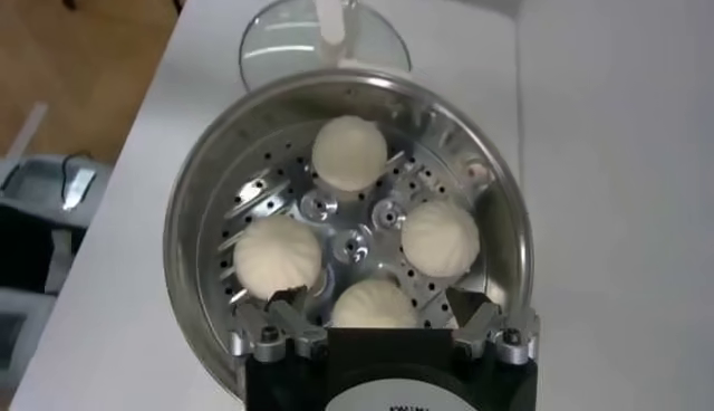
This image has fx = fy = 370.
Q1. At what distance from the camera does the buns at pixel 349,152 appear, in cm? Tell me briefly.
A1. Around 34.5 centimeters.

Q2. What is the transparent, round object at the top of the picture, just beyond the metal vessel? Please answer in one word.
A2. Lid

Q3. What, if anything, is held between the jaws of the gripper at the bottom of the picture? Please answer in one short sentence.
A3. The gripper is not holding anything between its jaws.

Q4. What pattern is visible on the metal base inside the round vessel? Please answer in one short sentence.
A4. The metal base is perforated with many small round holes.

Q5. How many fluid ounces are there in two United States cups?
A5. 16 fluid ounces

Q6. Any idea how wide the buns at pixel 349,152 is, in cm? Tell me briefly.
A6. Roughly 7.4 centimeters.

